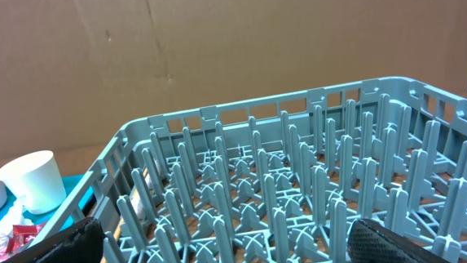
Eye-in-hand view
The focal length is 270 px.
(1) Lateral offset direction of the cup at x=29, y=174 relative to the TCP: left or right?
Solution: left
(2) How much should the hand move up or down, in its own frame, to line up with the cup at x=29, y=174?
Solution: Down: 14.0 cm
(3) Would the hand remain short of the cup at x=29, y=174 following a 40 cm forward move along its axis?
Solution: No
